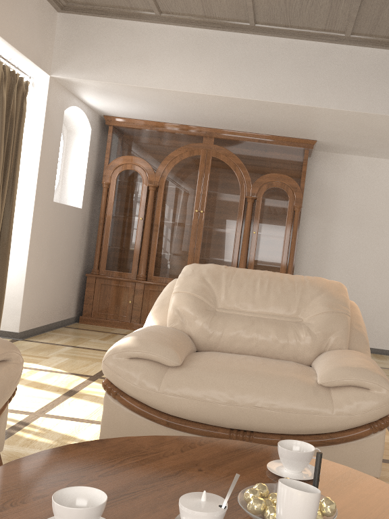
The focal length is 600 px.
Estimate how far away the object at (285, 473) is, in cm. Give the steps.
Edge pixels: (267, 467), (313, 473)
Physical size ≈ 13.1 cm
Size in the image = √((313 - 267)² + (473 - 467)²) = 46 px
Distance = focal length · physical size / size in the image = 600 · 13.1 / 46 = 170.9 cm
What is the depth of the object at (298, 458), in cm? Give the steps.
Edge pixels: (278, 450), (315, 450)
Physical size ≈ 10.5 cm
Size in the image = 315 - 278 = 37 px
Distance = focal length · physical size / size in the image = 600 · 10.5 / 37 = 170.3 cm
